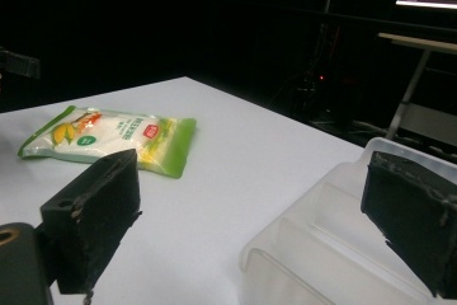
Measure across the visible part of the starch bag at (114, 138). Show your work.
Real size ≈ 22.4 cm
Edges: (39, 129), (188, 148)
Size in the image = √((188 − 39)² + (148 − 129)²) = 150 px
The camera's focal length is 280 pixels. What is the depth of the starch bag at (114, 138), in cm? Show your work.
Distance = focal length × real size / size in the image = 280 × 22.4 / 150 = 41.8 cm
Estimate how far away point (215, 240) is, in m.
0.29
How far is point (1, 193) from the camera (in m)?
0.32
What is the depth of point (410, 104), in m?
1.53
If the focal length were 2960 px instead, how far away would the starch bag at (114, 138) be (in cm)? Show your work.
Distance = focal length × real size / size in the image = 2960 × 22.4 / 150 = 442.0 cm
